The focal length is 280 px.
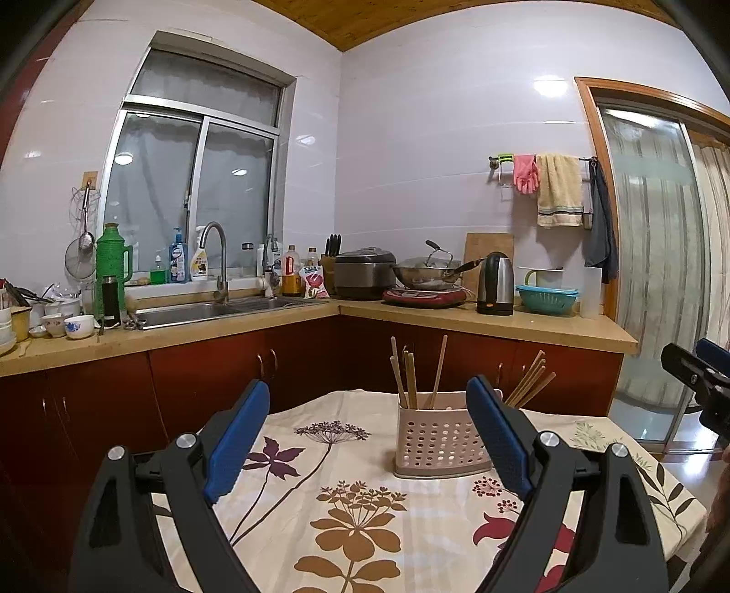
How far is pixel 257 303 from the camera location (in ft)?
3.913

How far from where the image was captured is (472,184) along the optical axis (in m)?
1.332

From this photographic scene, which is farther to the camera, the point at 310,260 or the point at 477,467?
the point at 310,260

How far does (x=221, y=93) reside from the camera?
1.251m

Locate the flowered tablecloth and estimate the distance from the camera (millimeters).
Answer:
[365,525], 317 millimeters

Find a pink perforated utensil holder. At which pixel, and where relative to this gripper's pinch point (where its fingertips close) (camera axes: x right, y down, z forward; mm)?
(438, 443), offset (117, 187, 277)

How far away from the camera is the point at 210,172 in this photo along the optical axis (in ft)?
4.317

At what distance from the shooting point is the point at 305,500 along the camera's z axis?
0.362 m

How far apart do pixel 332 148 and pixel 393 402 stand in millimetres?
1836

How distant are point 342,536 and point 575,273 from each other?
1383 mm

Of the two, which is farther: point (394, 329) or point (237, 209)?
point (237, 209)

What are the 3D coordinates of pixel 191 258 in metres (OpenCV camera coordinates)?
(-0.904, -0.249, 1.222)

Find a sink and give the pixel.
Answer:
(196, 313)

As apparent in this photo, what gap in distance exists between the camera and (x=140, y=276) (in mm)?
1008

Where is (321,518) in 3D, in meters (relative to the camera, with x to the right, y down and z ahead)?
(-0.068, 0.315, 0.327)

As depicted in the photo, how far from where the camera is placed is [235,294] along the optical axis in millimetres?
1360

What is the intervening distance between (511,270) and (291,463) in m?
0.963

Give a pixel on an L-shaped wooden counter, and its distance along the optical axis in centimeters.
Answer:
(456,319), 89.0 centimeters

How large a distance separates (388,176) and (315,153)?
549mm

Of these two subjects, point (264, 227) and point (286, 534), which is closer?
point (286, 534)

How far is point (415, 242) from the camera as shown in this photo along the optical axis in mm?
1585
